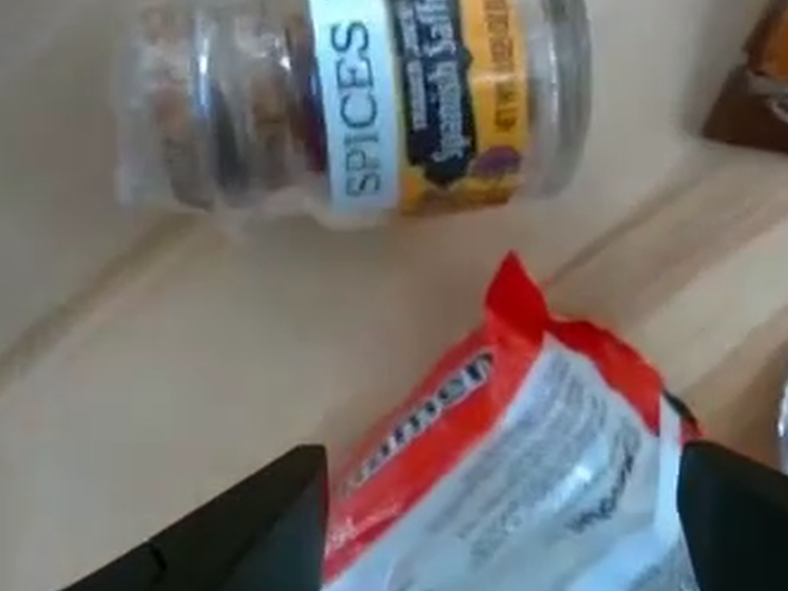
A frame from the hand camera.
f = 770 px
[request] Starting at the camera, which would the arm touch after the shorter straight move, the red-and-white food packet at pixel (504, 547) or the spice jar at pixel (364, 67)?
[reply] The spice jar
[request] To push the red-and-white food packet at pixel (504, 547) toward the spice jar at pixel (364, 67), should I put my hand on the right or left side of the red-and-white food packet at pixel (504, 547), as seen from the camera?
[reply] Right
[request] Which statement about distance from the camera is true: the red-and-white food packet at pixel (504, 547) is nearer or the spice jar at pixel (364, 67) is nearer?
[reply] The spice jar is nearer
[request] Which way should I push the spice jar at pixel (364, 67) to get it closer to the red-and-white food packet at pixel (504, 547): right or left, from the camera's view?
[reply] Right
